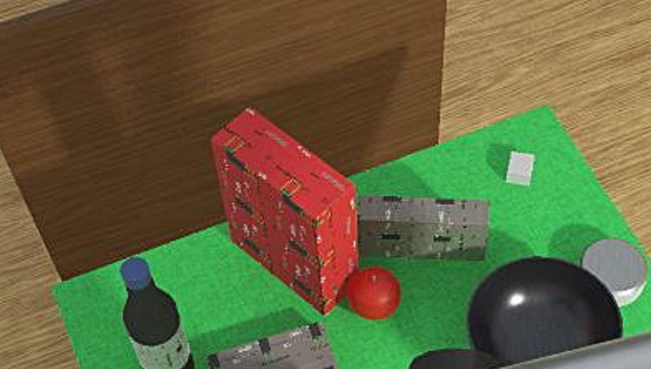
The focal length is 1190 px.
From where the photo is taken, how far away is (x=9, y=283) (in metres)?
2.549

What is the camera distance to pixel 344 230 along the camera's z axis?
1.356 meters

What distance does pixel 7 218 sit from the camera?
2644mm

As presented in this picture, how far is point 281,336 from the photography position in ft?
4.637

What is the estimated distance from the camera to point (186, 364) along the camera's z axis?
4.568ft

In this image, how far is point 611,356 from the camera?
88.9cm

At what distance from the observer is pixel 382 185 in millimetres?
1569

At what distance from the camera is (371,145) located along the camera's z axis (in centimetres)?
214.3

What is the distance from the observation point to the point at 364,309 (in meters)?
1.416
